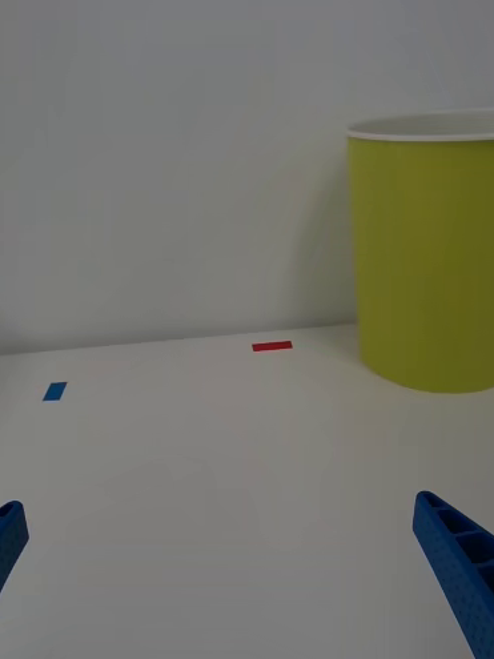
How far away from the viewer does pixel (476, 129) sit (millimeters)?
527 mm
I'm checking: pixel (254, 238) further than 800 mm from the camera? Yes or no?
no
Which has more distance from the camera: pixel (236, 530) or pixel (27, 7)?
pixel (27, 7)
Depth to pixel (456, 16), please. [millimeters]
546 mm
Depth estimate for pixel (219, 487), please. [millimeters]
389 mm
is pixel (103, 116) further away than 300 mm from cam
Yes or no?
yes
